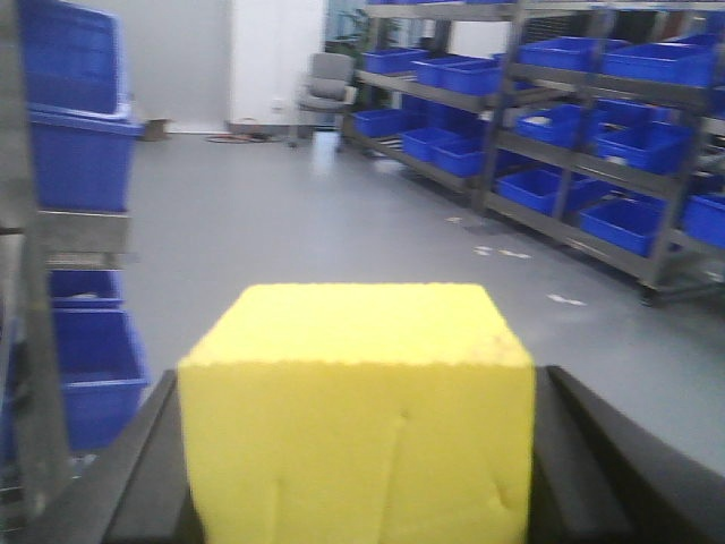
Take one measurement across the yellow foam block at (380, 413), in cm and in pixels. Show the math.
True size: about 5.0 cm
Opposite edges: (181, 413), (534, 413)
Apparent size = 534 - 181 = 353 px
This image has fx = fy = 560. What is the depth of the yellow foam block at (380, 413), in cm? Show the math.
Distance = focal length * true size / apparent size = 560 * 5.0 / 353 = 7.9 cm
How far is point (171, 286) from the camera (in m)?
2.56
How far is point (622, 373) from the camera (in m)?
2.18
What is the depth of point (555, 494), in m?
0.08
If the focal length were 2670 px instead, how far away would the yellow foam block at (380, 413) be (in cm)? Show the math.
Distance = focal length * true size / apparent size = 2670 * 5.0 / 353 = 37.8 cm
